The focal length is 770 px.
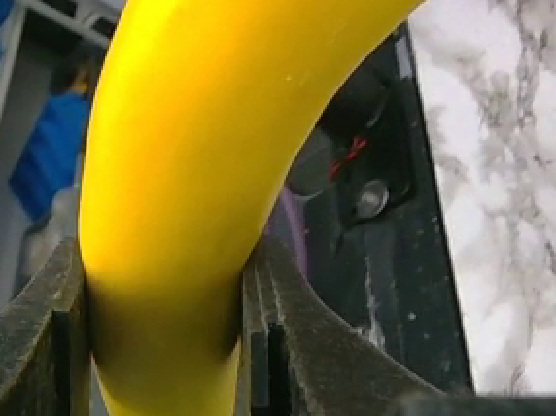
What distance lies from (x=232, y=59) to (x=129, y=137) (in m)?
0.019

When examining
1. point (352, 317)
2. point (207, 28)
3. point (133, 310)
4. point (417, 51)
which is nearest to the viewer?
point (207, 28)

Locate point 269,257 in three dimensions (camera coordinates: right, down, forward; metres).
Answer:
(-0.002, 0.008, 0.125)

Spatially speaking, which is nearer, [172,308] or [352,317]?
[172,308]

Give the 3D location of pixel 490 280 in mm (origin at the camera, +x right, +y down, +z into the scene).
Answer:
(128, 43, 483)

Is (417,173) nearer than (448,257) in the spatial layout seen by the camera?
No

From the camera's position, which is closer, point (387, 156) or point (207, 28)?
point (207, 28)

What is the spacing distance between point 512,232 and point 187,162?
413mm

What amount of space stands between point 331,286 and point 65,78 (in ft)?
8.042

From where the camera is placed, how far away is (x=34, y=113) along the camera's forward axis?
8.949ft

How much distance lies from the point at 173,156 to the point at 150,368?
0.139 ft

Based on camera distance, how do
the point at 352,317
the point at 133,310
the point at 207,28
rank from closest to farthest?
1. the point at 207,28
2. the point at 133,310
3. the point at 352,317

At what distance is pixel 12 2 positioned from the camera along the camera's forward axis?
103.13 inches

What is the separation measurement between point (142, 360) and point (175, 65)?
0.175 ft

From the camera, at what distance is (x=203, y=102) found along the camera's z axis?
9.5 centimetres

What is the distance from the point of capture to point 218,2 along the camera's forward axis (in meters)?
0.089

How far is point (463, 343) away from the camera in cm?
48.3

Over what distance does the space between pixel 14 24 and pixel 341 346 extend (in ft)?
8.952

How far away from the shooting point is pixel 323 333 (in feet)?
0.311

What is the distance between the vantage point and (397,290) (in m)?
0.537

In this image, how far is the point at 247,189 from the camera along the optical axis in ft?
0.350

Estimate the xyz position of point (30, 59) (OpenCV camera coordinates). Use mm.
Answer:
(-934, -560, 2785)

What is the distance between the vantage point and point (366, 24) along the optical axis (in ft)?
0.310
